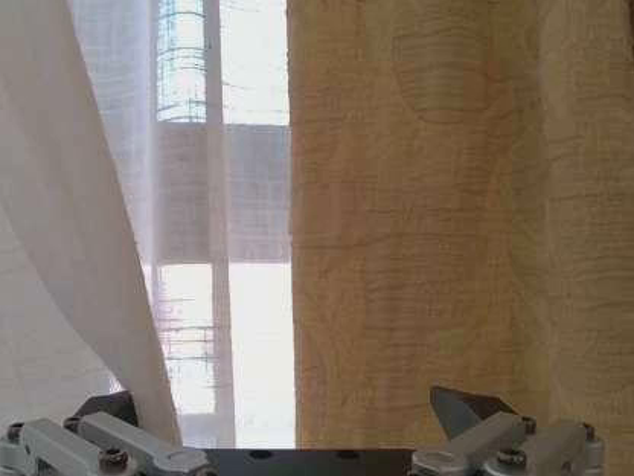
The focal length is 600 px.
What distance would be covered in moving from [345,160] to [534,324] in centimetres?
16.7

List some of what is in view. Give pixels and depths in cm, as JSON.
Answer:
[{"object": "heavier tan drape", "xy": [497, 165], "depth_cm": 42.8}]

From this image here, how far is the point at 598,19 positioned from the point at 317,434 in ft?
1.03

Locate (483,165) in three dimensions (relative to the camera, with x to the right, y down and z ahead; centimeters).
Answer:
(11.2, -4.9, 42.5)

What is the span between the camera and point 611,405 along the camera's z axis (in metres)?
0.34

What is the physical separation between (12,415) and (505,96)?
53.5cm

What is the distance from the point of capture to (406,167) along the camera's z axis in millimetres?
424

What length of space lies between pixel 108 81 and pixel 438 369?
1.513 ft

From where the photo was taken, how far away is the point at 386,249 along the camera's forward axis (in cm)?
41.9

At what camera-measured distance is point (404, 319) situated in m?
0.41

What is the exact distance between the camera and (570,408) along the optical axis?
1.165 feet

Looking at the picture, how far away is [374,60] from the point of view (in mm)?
442

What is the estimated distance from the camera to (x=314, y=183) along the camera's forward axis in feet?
1.45

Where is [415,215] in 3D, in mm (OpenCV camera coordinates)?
(65, -15, 419)

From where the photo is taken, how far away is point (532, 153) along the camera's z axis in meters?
0.42
